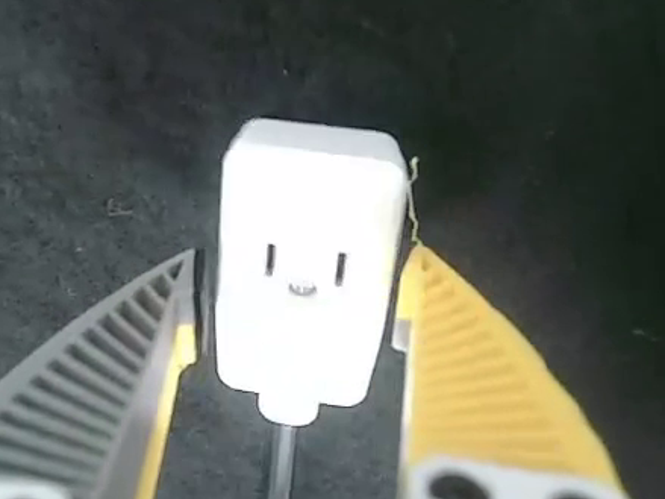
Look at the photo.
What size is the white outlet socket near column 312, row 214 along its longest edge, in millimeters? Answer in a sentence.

The overall length of the white outlet socket near column 312, row 214 works out to 54 millimeters.

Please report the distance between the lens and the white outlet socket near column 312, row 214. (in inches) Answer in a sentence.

The range from the camera to the white outlet socket near column 312, row 214 is 4 inches.

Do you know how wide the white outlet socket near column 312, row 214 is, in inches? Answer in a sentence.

The width across the white outlet socket near column 312, row 214 works out to 1 inch.

